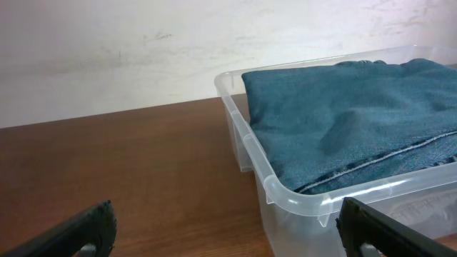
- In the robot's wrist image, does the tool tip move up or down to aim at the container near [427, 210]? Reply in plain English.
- Move down in the image.
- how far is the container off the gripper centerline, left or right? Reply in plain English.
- Around 0.177 m to the right.
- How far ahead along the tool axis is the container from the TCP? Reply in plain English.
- Approx. 0.081 m.
